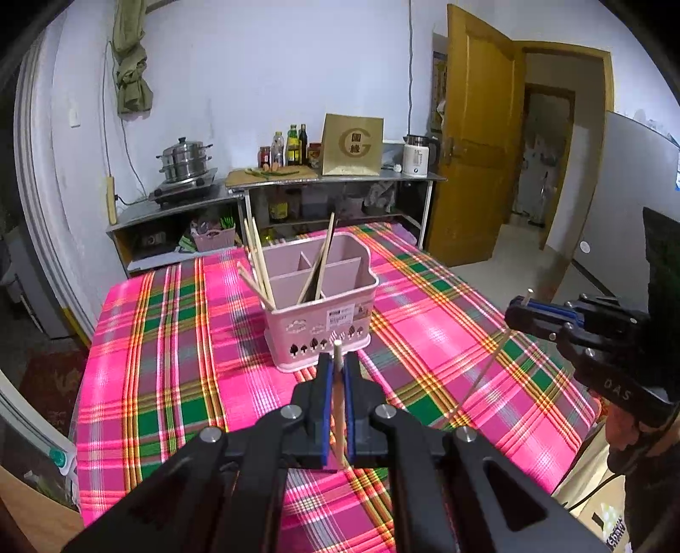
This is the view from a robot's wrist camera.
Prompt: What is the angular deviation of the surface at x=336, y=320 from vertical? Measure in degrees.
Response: 1

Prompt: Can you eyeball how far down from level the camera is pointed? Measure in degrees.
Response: 34

